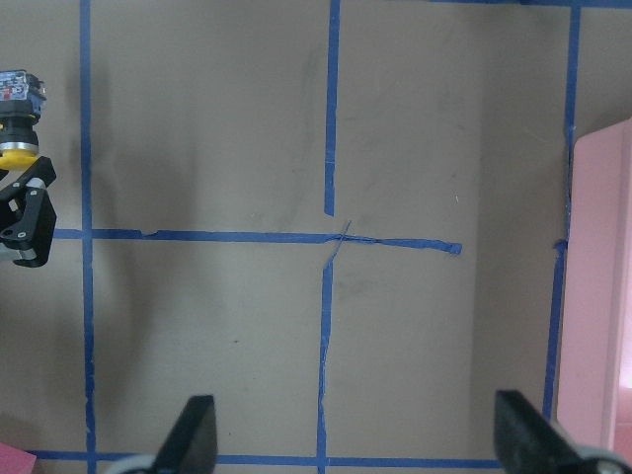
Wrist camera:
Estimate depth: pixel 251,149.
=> 45.0 centimeters.
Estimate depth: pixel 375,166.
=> 45.2 centimeters.
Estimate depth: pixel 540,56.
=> 44.3 centimeters.
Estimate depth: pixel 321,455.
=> 48.0 centimeters.
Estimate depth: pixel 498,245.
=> 46.0 centimeters.
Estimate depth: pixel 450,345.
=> 47.0 centimeters.
